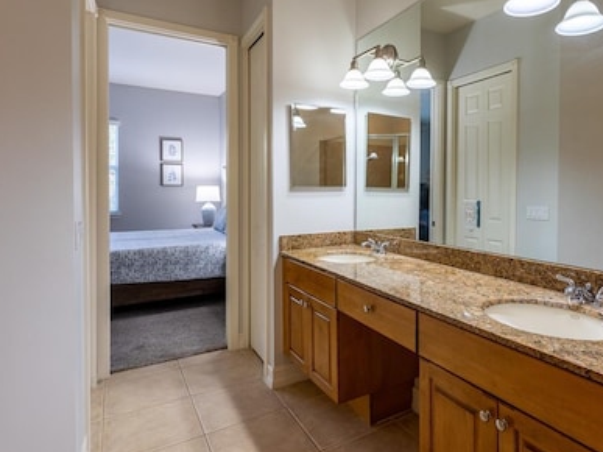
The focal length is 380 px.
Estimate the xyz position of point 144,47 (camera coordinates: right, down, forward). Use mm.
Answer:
(-1759, -2089, 4640)

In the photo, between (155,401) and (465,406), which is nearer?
(465,406)

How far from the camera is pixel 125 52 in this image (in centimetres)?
484

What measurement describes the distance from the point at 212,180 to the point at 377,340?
5458 mm

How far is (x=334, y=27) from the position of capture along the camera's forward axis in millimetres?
2454

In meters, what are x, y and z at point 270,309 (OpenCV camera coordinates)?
(-0.16, 0.51, 2.55)

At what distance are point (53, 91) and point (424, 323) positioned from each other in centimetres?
151

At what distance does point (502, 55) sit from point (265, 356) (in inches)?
88.0

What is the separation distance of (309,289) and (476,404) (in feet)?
3.75

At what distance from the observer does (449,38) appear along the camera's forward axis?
1824 millimetres

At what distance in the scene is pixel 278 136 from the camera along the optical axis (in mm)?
2386

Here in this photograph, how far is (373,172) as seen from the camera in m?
2.52

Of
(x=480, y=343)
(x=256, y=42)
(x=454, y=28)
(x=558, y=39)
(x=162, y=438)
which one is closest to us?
(x=480, y=343)

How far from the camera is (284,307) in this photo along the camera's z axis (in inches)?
96.8

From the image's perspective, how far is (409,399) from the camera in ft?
7.15

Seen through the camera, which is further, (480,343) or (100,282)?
(100,282)

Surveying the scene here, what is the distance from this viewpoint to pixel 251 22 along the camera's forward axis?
270cm

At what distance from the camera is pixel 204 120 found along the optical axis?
677 cm

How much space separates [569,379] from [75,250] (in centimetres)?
172

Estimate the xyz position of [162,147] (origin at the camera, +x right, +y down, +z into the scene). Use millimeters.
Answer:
(-2146, -1312, 6573)

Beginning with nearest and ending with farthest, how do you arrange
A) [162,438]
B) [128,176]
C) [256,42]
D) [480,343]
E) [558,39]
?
[480,343], [558,39], [162,438], [256,42], [128,176]

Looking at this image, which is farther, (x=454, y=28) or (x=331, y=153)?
(x=331, y=153)

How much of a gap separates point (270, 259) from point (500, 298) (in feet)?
4.83
